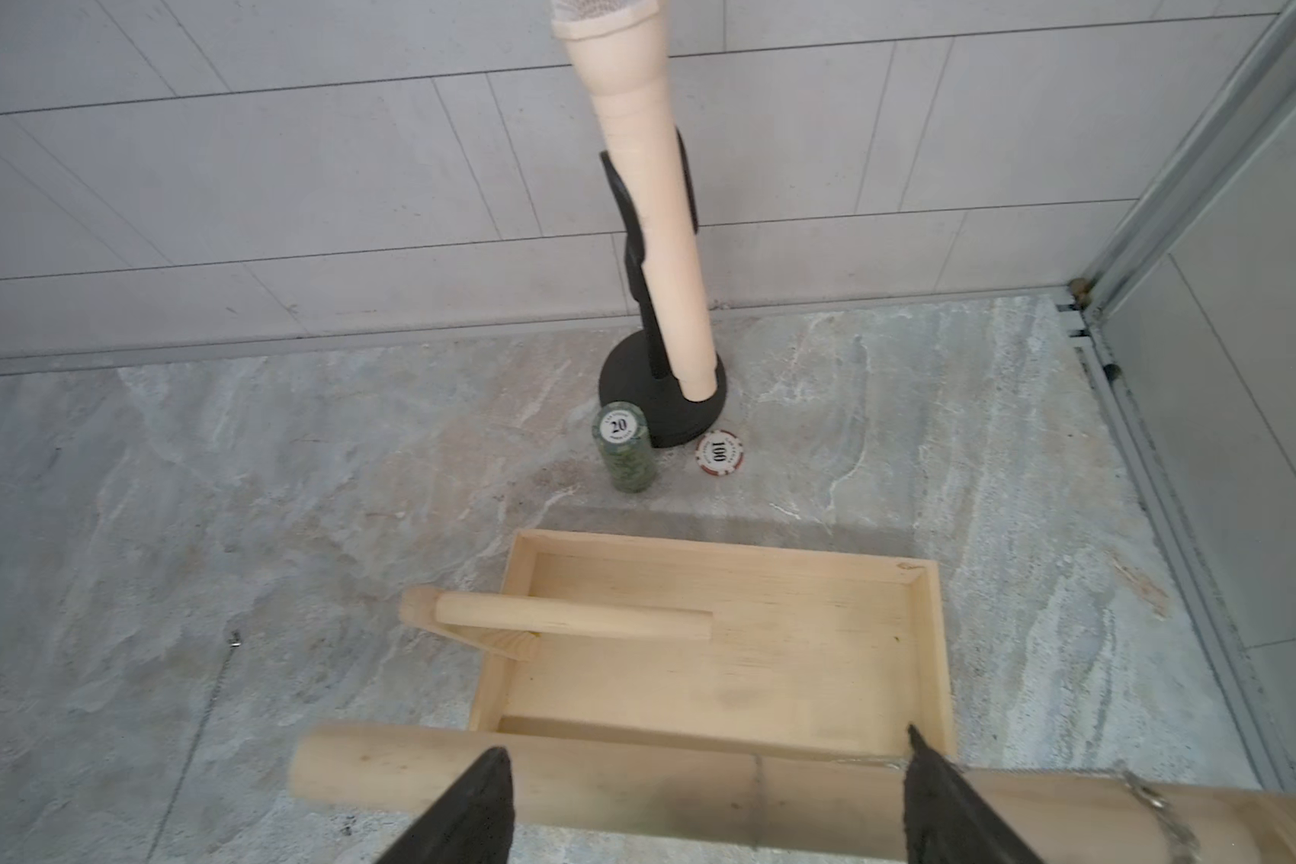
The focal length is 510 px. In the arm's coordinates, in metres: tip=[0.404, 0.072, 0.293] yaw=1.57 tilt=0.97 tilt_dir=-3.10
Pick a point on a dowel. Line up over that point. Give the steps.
Dowel: at (627, 785)
Where the gripper would land: (714, 773)
Gap right in the picture ≈ -0.022 m
Gap up in the picture ≈ -0.003 m
Picture right, in the arm's axes = (cos(yaw), sin(yaw)) = (cos(1.57), sin(1.57)) = (0.001, 1.000)
Picture up, in the arm's axes = (-sin(yaw), cos(yaw)) = (-1.000, 0.001)
Move = gap right * picture right + gap up * picture up = -0.022 * (0.001, 1.000) + (-0.003) * (-1.000, 0.001) = (0.003, -0.022) m
New position = tip + move = (0.404, 0.072) + (0.003, -0.022) = (0.407, 0.050) m
Distance to move = sqrt(0.003^2 + (-0.022)^2) = 0.022 m
Lined up already (within 0.02 m)? 0.022 >= 0.02, so no
